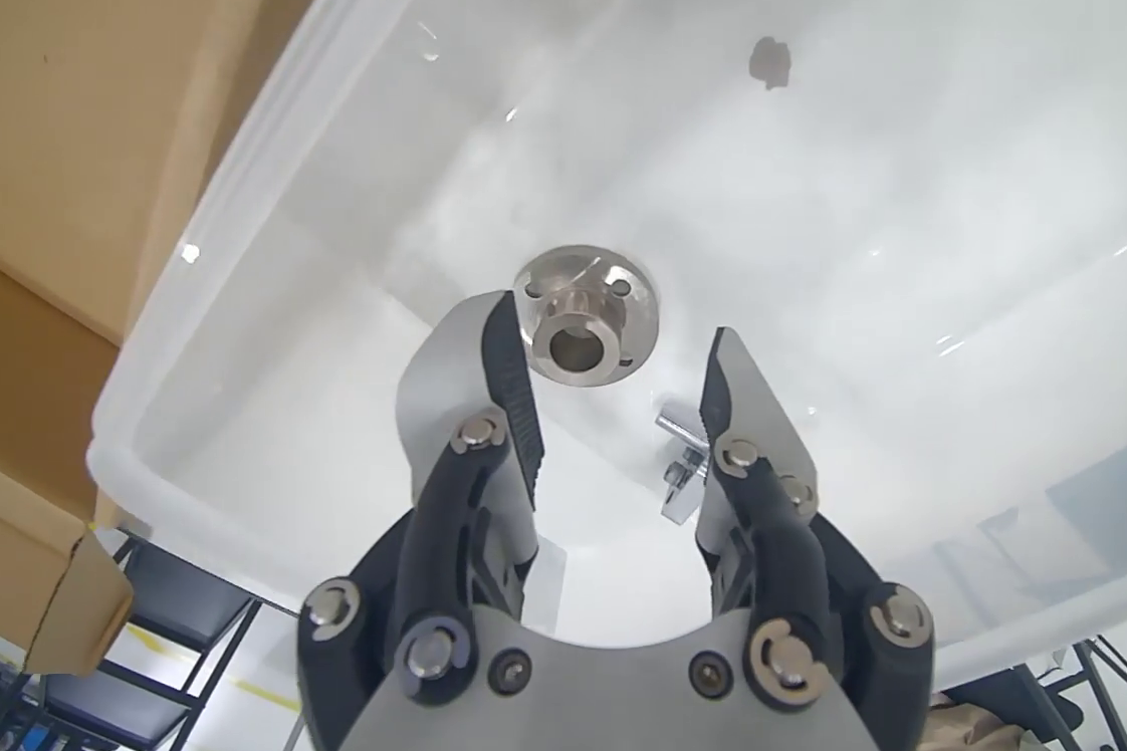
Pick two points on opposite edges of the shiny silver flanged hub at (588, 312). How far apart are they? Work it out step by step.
True size: about 4.9 cm
Endpoints: (575, 245), (603, 384)
Size in pixels = sqrt((603 - 575)^2 + (384 - 245)^2) = 142 px
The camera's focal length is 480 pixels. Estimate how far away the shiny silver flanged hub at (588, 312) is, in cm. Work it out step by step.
Depth = focal length * true size / size in pixels = 480 * 4.9 / 142 = 16.6 cm
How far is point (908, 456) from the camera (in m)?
0.208
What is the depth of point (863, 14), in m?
0.123
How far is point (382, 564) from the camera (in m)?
0.077
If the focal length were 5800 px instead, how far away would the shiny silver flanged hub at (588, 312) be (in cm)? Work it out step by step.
Depth = focal length * true size / size in pixels = 5800 * 4.9 / 142 = 200.1 cm
